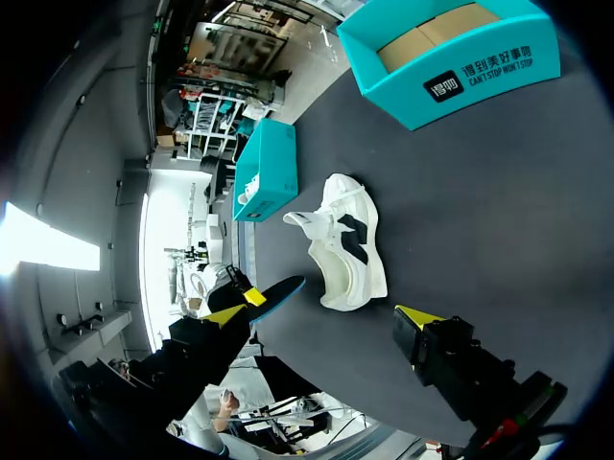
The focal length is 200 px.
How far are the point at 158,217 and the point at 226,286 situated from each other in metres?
4.782

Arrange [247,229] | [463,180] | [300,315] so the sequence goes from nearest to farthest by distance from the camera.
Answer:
[463,180] → [300,315] → [247,229]

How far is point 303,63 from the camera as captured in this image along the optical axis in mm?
2326

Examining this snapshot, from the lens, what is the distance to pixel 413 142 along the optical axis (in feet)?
1.051

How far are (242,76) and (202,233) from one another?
331.1 cm

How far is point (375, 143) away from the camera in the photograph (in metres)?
0.395

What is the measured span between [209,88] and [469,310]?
12.185ft

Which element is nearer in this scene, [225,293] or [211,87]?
[225,293]

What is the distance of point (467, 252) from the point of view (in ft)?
0.808

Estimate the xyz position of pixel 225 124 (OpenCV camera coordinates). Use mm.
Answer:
(-1917, -2227, 3232)

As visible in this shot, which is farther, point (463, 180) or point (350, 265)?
point (350, 265)

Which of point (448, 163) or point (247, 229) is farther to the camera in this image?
point (247, 229)

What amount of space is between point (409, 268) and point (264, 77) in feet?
13.288

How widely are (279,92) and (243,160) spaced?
2.841 m

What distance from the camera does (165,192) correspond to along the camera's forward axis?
145.08 inches

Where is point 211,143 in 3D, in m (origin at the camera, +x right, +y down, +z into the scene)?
(-2.653, -2.221, 3.935)

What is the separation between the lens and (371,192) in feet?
1.334

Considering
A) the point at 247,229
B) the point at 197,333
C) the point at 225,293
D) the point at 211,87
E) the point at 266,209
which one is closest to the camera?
the point at 197,333

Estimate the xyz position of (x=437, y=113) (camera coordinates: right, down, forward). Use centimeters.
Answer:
(19.8, -21.0, 25.6)

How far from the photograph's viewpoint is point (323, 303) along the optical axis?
0.334 meters

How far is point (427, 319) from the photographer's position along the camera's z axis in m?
0.082

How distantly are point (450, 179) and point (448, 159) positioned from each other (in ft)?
0.116

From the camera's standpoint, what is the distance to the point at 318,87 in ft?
6.540
